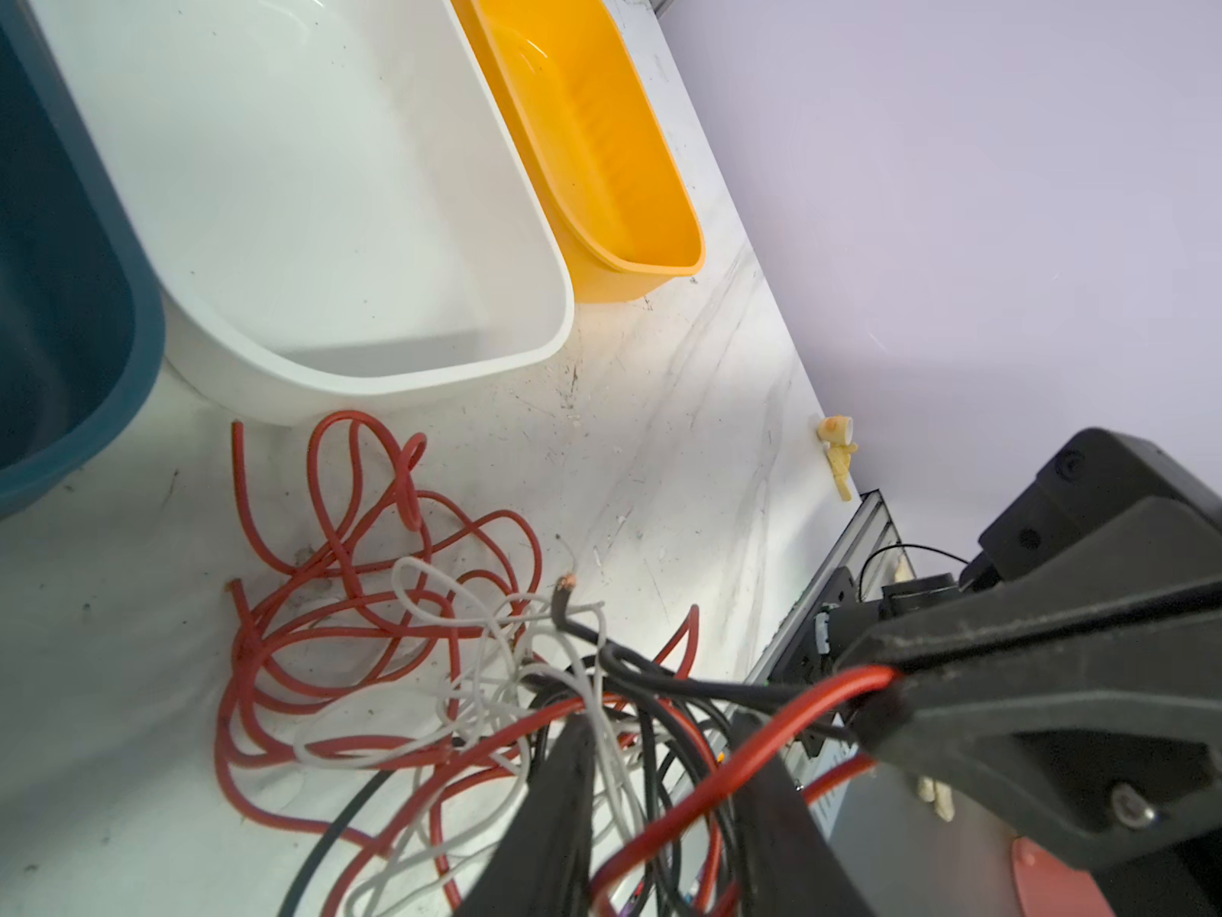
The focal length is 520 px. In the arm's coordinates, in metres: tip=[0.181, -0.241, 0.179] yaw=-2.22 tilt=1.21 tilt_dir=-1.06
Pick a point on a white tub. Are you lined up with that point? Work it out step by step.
White tub: at (299, 128)
Spot straight below the gripper: (340, 777)
Offset right in the picture ≈ -0.101 m
Offset up in the picture ≈ 0.250 m
Picture right, in the arm's axes = (cos(yaw), sin(yaw)) = (cos(-2.22), sin(-2.22)) = (-0.605, -0.797)
Picture up, in the arm's axes = (-sin(yaw), cos(yaw)) = (0.797, -0.605)
Move = offset right * picture right + offset up * picture up = -0.101 * (-0.605, -0.797) + 0.250 * (0.797, -0.605) = (0.260, -0.071) m
Target = tip + move = (0.181, -0.241) + (0.260, -0.071) = (0.441, -0.312) m
Distance to move = sqrt(0.260^2 + (-0.071)^2) = 0.270 m
Lined up (within 0.02 m)? 0.270 >= 0.02, so no
